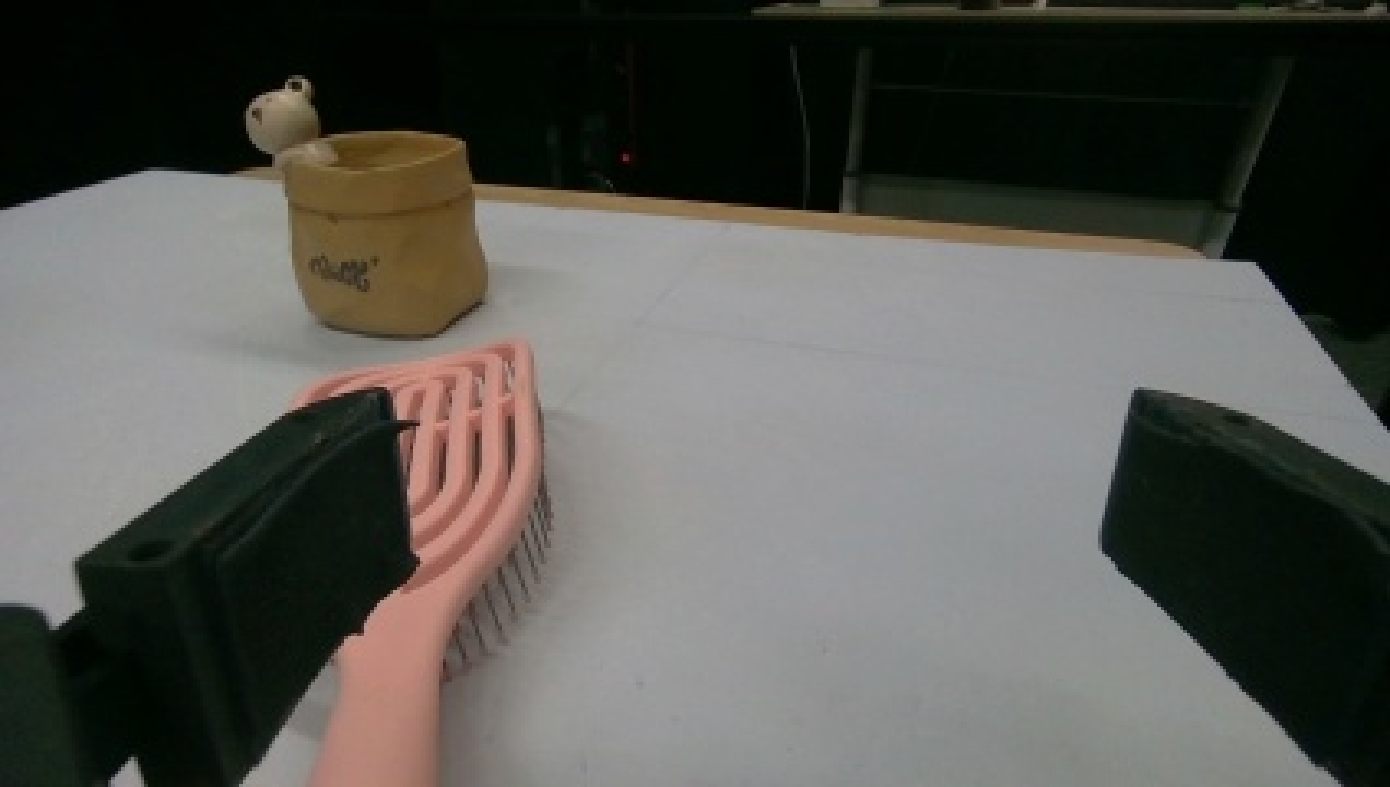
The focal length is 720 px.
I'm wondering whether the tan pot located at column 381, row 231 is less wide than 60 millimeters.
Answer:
No
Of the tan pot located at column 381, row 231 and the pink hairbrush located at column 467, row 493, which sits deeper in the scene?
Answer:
The tan pot, I'd say.
